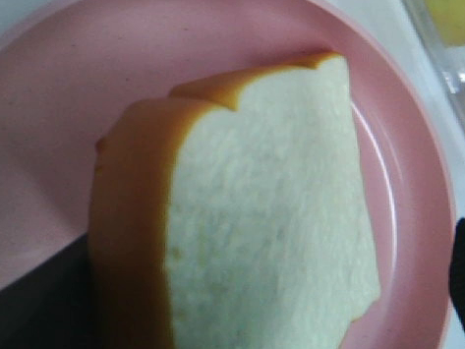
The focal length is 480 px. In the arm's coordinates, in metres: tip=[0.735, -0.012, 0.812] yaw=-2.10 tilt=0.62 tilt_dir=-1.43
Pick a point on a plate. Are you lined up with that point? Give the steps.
Plate: at (130, 35)
Where the gripper would land if lowered vertically: (189, 210)
Offset right in the image ≈ -0.024 m
Offset up in the image ≈ 0.063 m
Image right, in the arm's axes = (cos(yaw), sin(yaw)) = (cos(-2.10), sin(-2.10)) = (-0.505, -0.863)
Image up, in the arm's axes = (-sin(yaw), cos(yaw)) = (0.863, -0.505)
Move = offset right · image right + offset up · image up = -0.024 · (-0.505, -0.863) + 0.063 · (0.863, -0.505) = (0.066, -0.011) m
Goal = tip + move = (0.735, -0.012) + (0.066, -0.011) = (0.801, -0.023) m
Distance to move = √(0.066² + (-0.011)²) = 0.067 m
Lined up (within 0.02 m)? 0.067 ≥ 0.02, so no
